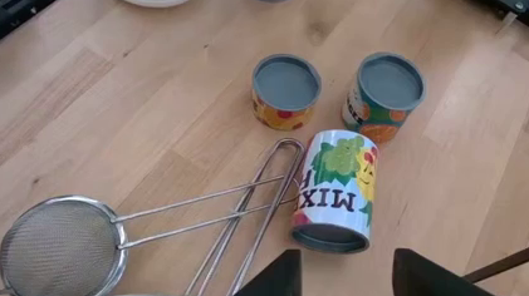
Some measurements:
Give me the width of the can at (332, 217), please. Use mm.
59 mm
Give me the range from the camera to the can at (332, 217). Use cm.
29.7 cm
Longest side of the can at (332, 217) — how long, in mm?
101 mm
